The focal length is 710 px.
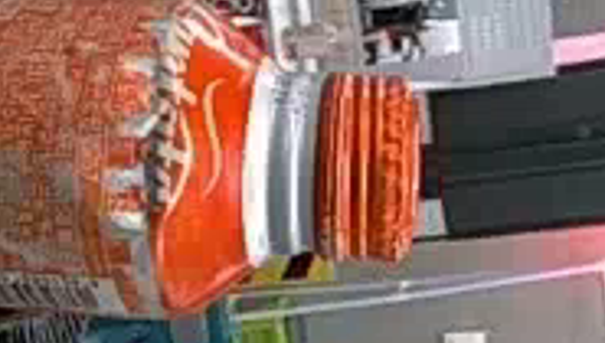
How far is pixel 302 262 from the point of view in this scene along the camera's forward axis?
226.3cm

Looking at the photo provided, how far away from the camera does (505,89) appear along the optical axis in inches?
57.55

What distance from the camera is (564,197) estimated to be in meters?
1.43

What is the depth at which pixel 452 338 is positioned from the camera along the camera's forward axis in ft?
7.16

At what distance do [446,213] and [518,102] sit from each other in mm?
274

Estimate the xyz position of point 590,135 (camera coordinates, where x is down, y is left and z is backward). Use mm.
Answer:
(-69, -555, -1330)

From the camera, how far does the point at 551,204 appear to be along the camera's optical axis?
143.9cm

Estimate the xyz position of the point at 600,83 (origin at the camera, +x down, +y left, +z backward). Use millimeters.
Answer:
(-180, -608, -1403)

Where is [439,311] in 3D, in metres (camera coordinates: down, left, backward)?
(0.437, -0.430, -2.197)

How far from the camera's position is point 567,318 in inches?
82.64

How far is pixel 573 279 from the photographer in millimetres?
2089

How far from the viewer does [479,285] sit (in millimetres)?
1947

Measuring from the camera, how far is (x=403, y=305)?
2.23 metres
